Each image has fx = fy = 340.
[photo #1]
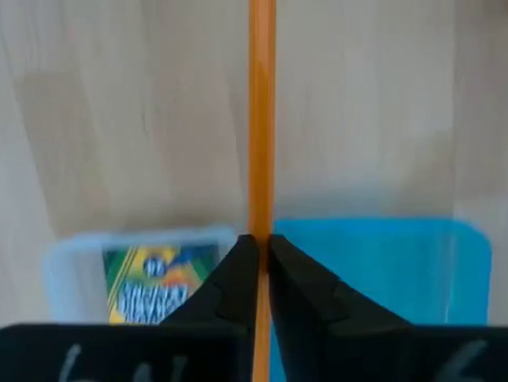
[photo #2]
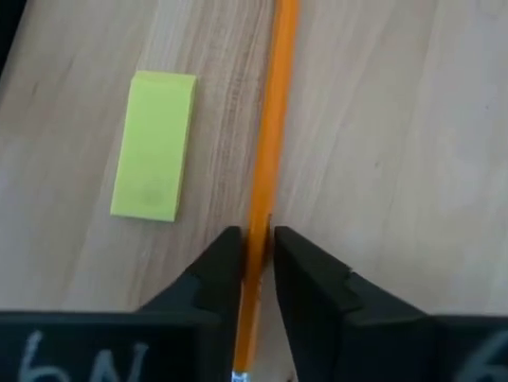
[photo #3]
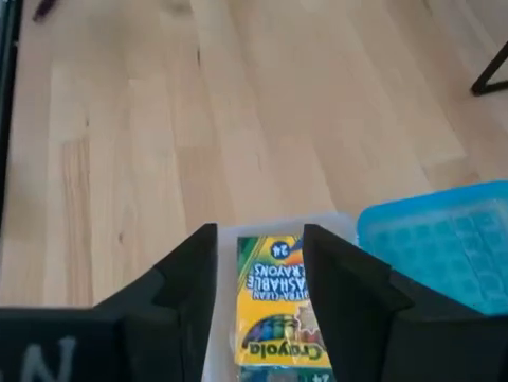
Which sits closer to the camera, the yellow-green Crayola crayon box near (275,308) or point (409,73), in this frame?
yellow-green Crayola crayon box near (275,308)
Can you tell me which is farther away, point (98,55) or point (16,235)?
point (98,55)
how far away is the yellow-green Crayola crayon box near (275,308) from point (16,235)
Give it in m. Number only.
0.265
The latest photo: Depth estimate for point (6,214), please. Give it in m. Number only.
0.331
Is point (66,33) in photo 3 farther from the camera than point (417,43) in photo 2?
Yes
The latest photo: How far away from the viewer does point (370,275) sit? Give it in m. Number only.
0.076
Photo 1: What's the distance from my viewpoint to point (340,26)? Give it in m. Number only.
0.215
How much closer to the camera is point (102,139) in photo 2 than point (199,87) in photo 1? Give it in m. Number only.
0.115
